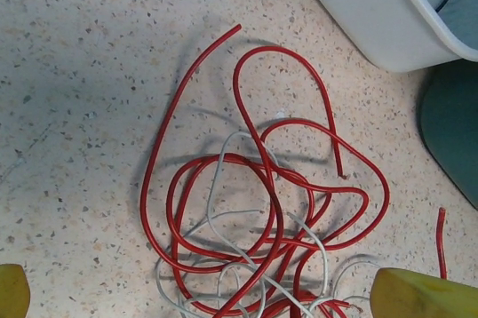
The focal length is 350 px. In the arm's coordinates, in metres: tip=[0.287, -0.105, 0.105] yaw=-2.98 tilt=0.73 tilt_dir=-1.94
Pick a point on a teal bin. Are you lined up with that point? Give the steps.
Teal bin: at (449, 101)
Spot straight below the gripper: (123, 247)
Gap right in the image ≈ 0.226 m
Gap up in the image ≈ 0.098 m
Image right, in the arm's axes = (cos(yaw), sin(yaw)) = (cos(-2.98), sin(-2.98)) = (-0.987, -0.161)
Image up, in the arm's axes = (-sin(yaw), cos(yaw)) = (0.161, -0.987)
Move = gap right * image right + gap up * image up = 0.226 * (-0.987, -0.161) + 0.098 * (0.161, -0.987) = (-0.207, -0.133) m
Target = tip + move = (0.287, -0.105) + (-0.207, -0.133) = (0.080, -0.238) m
Distance to move = sqrt((-0.207)^2 + (-0.133)^2) = 0.246 m
Lined up (within 0.02 m)? 0.246 >= 0.02, so no
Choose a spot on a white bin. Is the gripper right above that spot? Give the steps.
White bin: at (384, 8)
Spot straight below the gripper: (123, 247)
Gap right in the image ≈ 0.145 m
Gap up in the image ≈ 0.143 m
Image right, in the arm's axes = (cos(yaw), sin(yaw)) = (cos(-2.98), sin(-2.98)) = (-0.987, -0.161)
Image up, in the arm's axes = (-sin(yaw), cos(yaw)) = (0.161, -0.987)
Move = gap right * image right + gap up * image up = 0.145 * (-0.987, -0.161) + 0.143 * (0.161, -0.987) = (-0.120, -0.164) m
Target = tip + move = (0.287, -0.105) + (-0.120, -0.164) = (0.167, -0.269) m
Distance to move = sqrt((-0.120)^2 + (-0.164)^2) = 0.203 m
Lined up (within 0.02 m)? 0.203 >= 0.02, so no
